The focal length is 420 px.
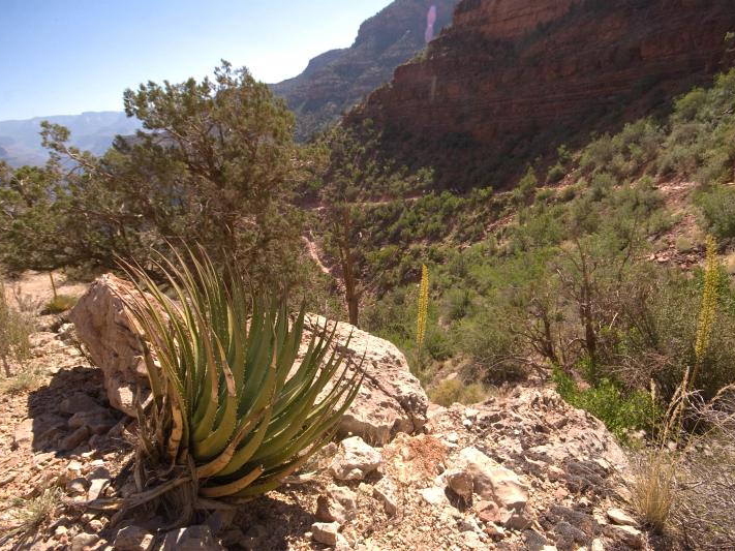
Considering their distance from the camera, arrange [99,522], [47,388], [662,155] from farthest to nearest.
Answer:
[662,155] > [47,388] > [99,522]

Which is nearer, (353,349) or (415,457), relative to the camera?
(415,457)

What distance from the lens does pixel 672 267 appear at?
7913 millimetres

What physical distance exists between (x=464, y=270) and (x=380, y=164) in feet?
74.3

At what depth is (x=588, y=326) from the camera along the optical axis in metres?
4.83

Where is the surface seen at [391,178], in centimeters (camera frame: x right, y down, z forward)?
(200, -798, 3464)

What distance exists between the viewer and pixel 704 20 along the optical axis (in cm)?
2430

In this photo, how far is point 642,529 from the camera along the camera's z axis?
1.96 meters

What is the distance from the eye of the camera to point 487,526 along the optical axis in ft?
6.49

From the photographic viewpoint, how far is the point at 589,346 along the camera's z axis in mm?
4866

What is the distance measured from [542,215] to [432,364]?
1261 cm

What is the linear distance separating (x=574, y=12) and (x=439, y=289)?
31578 mm

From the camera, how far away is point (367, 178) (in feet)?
118

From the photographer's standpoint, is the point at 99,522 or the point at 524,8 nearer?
the point at 99,522

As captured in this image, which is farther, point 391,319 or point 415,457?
point 391,319

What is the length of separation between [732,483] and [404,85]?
45464 millimetres

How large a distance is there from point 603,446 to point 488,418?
0.73 m

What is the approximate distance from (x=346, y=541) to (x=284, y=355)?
0.85m

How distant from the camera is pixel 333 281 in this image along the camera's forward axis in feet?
35.7

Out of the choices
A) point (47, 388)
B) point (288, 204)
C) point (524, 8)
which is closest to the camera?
point (47, 388)

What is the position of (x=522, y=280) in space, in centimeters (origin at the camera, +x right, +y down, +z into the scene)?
(406, 14, 1088)

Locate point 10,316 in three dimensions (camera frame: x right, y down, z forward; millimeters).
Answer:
(-3125, 364, 3814)

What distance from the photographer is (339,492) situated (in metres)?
2.08
